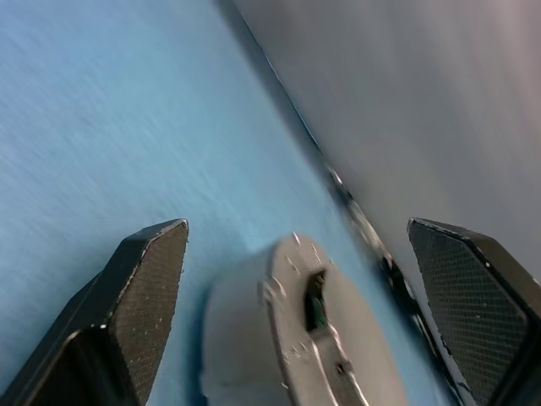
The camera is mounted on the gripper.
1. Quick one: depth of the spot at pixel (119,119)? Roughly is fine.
about 14 cm
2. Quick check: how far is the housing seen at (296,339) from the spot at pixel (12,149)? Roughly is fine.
about 10 cm
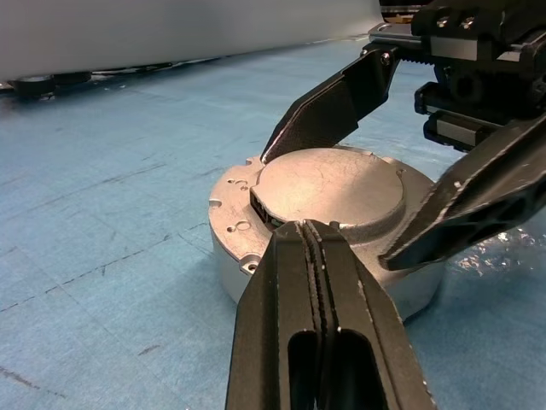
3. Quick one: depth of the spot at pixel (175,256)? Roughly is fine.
about 16 cm
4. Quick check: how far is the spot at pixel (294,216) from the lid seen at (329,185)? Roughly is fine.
about 2 cm
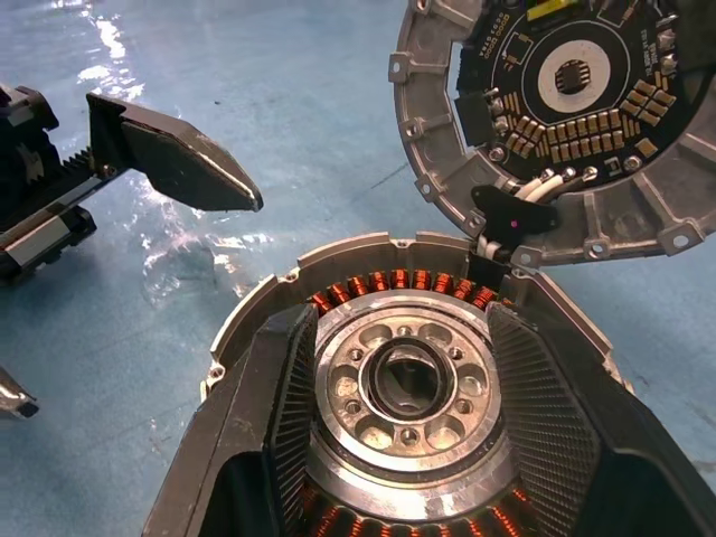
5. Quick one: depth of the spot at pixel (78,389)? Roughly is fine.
about 14 cm
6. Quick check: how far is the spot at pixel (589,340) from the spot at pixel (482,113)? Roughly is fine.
about 6 cm
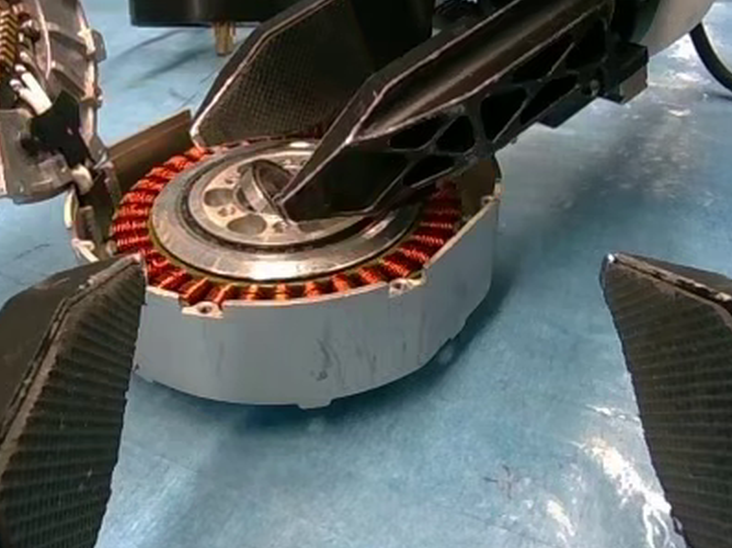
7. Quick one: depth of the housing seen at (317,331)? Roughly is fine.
about 13 cm
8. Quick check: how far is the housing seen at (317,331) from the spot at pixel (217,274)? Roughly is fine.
about 3 cm
